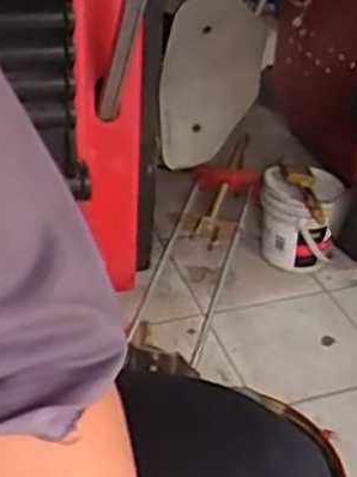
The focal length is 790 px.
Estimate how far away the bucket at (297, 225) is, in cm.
120.4
